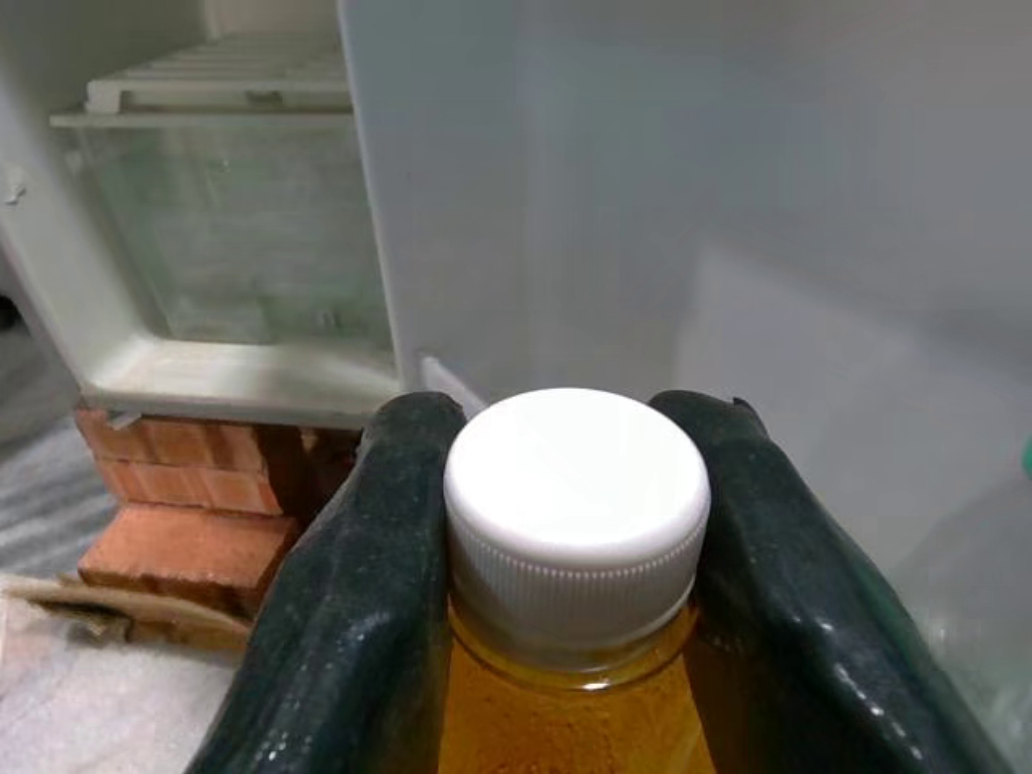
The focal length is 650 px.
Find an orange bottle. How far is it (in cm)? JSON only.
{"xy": [578, 491], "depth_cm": 6.6}
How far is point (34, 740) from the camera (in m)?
0.62
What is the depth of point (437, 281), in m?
0.33
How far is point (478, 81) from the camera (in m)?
0.27
